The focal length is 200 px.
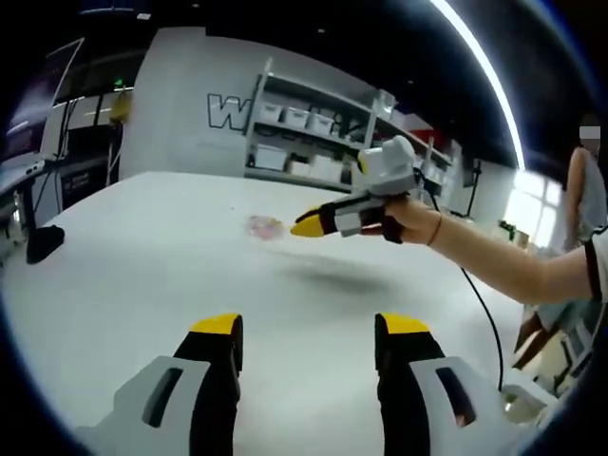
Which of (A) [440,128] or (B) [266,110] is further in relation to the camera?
(A) [440,128]

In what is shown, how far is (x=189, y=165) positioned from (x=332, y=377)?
1.35 metres

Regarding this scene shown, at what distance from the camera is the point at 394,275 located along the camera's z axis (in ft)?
1.12

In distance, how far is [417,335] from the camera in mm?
76

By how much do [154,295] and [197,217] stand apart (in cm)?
26.4

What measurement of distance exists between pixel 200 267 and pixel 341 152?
3.23m

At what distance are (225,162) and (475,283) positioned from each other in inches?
54.63

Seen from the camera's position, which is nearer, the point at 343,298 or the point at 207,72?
the point at 343,298

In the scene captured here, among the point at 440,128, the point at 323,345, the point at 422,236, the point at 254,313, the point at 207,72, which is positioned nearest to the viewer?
the point at 323,345

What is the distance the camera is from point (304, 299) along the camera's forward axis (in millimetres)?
229

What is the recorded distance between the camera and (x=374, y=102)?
2267 millimetres

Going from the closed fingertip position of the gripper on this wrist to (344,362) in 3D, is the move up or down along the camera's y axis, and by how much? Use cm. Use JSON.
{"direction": "down", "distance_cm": 7.0}

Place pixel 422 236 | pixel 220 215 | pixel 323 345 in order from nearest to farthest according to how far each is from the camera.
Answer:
1. pixel 323 345
2. pixel 422 236
3. pixel 220 215

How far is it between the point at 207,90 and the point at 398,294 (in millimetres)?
2968

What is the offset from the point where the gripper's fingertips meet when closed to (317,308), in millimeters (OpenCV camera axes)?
(14, 42, 95)

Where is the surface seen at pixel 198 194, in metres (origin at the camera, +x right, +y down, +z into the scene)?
(-0.349, -0.108, 0.567)

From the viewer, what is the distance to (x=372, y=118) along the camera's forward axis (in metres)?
2.31

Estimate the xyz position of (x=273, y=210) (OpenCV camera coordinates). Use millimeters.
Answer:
(-99, -50, 565)

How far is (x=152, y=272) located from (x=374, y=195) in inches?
12.12

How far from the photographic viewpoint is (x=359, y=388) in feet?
0.40

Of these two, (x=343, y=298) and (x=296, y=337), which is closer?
(x=296, y=337)

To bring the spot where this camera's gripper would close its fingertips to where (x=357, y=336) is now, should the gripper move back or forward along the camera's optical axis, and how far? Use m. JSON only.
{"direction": "forward", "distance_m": 0.060}

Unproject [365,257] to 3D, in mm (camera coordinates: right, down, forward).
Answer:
(115, 60, 391)

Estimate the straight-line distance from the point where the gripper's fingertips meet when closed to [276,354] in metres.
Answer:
0.07

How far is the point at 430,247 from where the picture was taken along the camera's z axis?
0.795 feet

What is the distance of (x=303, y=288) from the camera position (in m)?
0.25

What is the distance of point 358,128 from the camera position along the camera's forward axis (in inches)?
120.09
